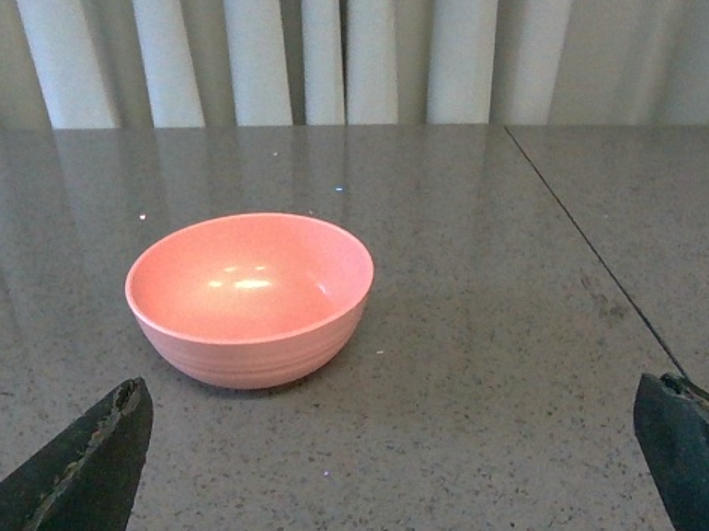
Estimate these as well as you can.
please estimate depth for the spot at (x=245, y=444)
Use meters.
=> 0.294 meters
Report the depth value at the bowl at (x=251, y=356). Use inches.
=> 11.1 inches
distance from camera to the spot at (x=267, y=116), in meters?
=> 0.722 meters
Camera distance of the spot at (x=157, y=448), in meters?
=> 0.290 meters
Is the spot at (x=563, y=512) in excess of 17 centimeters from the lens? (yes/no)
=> yes
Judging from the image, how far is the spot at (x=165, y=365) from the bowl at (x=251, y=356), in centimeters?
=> 8.9 centimeters
